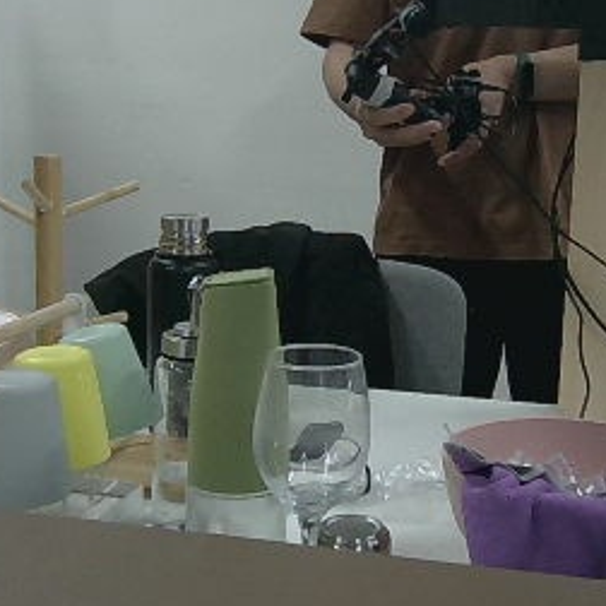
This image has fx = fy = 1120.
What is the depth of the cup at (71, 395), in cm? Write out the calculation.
Physical size ≈ 9.6 cm
Endpoints: (44, 347), (108, 458)
Size in the image = sqrt((108 - 44)^2 + (458 - 347)^2) = 128 px
Depth = focal length * physical size / size in the image = 1120 * 9.6 / 128 = 84.0 cm
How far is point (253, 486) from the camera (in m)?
0.77
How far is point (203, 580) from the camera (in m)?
0.59
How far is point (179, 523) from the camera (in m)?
0.87
